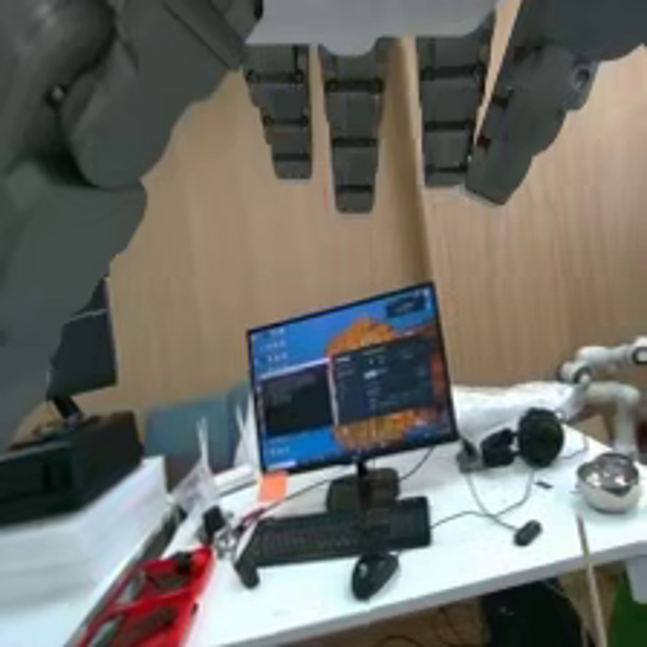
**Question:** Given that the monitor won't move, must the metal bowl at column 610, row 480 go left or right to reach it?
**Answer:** Left

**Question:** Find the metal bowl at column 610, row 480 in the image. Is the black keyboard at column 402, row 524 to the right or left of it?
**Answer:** Left

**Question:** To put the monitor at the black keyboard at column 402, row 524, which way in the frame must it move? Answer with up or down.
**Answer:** Down

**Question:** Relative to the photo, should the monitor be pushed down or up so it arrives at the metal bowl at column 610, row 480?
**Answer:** Down

